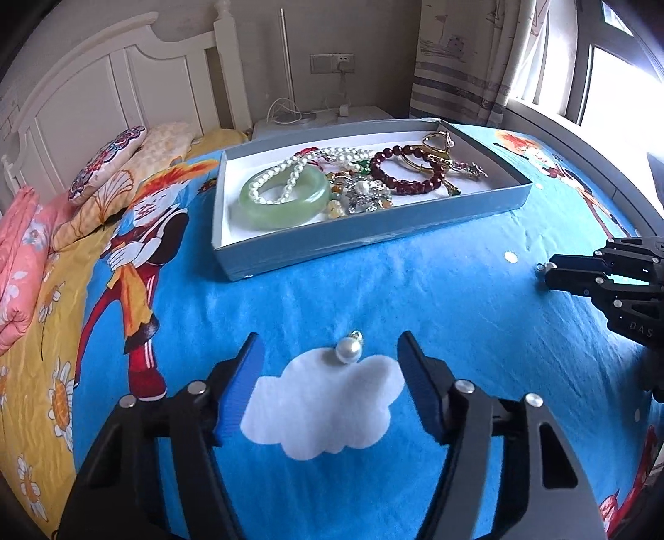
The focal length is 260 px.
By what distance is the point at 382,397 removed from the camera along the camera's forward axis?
117mm

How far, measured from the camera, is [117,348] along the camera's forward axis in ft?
0.439

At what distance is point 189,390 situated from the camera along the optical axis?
0.222ft

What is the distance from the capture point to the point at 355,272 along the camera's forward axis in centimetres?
16.8

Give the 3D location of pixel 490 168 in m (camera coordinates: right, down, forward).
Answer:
(0.183, -0.121, 0.234)

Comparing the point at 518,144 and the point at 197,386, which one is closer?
the point at 197,386

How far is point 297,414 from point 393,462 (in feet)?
0.176

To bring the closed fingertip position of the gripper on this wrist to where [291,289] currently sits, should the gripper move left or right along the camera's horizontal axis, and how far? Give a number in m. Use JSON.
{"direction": "left", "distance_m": 0.025}

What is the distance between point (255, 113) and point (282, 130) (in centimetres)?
24.1

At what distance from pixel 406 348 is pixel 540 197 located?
288mm

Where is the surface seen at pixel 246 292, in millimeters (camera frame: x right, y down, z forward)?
(-56, 12, 162)

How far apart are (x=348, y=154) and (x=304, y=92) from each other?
2.790 ft

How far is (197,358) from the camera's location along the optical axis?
13.3 cm

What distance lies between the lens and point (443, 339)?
13.4cm

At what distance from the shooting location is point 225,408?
66 mm

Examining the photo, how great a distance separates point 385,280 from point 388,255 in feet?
0.073

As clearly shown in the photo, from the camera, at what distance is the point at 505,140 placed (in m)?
0.344

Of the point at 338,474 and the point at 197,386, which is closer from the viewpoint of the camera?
the point at 197,386

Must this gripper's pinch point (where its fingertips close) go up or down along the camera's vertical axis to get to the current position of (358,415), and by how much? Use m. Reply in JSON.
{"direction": "down", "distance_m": 0.035}

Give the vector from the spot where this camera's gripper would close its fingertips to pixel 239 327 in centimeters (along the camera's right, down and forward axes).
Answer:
(-5.5, -0.3, 1.5)

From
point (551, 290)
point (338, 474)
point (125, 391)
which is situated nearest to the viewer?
point (338, 474)

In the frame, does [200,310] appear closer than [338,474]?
No

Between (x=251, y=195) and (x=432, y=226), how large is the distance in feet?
0.473

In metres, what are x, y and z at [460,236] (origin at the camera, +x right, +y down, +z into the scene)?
(0.103, -0.030, 0.185)

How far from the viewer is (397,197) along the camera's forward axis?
0.700 feet

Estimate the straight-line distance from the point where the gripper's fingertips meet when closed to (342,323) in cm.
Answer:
1.7

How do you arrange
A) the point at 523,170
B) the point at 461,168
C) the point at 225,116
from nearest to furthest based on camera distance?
1. the point at 461,168
2. the point at 523,170
3. the point at 225,116
